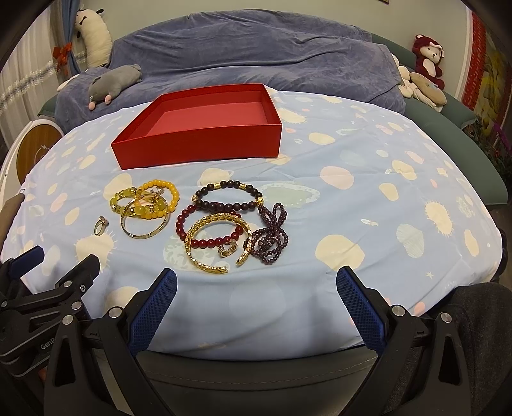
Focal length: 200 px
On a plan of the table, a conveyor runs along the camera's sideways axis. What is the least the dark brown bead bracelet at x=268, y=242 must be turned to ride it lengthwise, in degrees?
~86 degrees
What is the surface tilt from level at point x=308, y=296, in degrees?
~0 degrees
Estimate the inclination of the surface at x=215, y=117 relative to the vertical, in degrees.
~89 degrees
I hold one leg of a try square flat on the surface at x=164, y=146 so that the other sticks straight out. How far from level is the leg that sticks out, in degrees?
~1 degree
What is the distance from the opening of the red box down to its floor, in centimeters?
~4.7cm
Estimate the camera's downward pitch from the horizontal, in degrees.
~49 degrees
